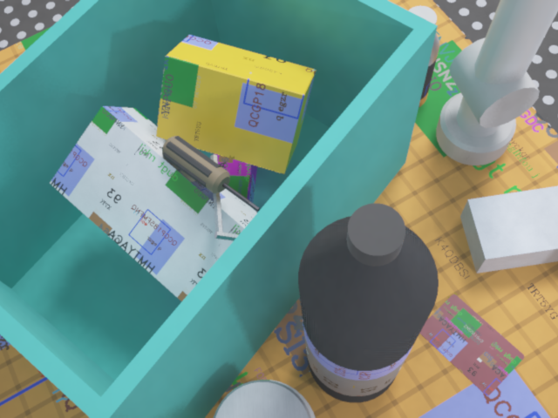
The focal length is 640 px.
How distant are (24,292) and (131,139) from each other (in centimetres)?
23.8

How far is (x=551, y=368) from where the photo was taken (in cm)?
60.2

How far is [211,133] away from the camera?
0.560 m

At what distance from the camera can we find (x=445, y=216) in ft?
2.207

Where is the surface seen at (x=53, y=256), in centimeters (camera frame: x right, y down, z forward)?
(-24.1, 5.1, 67.9)

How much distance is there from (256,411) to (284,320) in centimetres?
14.3

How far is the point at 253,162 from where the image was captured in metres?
0.566

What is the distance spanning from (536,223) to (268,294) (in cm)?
27.5

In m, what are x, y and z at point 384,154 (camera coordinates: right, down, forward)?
(0.099, -0.051, 0.601)

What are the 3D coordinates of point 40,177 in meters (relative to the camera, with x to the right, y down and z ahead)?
(-0.228, -0.030, 0.605)

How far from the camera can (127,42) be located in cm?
60.0

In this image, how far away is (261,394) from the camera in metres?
0.510

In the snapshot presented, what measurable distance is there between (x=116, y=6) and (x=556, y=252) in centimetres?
46.7

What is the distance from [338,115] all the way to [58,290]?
1.143ft

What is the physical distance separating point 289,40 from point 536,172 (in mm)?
298

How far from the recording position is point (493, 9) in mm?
1829

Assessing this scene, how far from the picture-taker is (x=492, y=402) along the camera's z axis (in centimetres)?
59.2

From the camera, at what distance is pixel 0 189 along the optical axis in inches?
22.39
